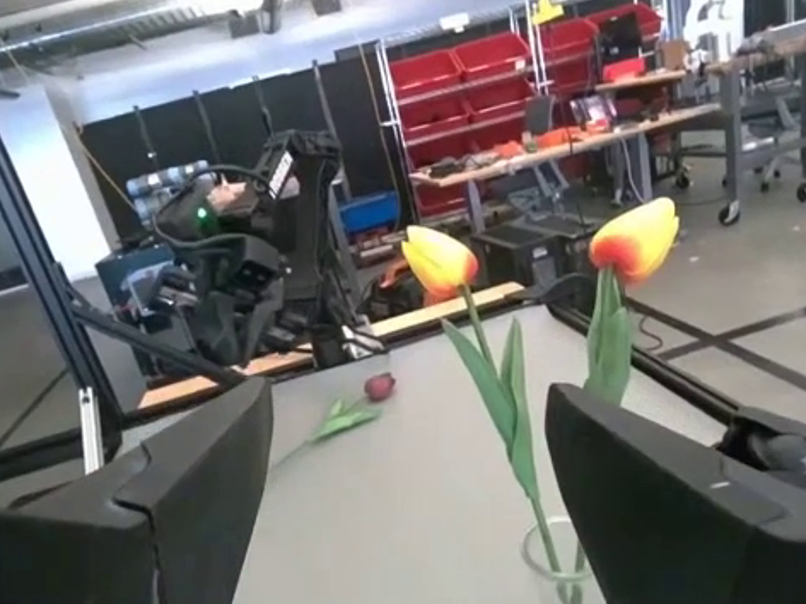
A gripper closing on the yellow tulips needs an opening of about 33 millimetres.
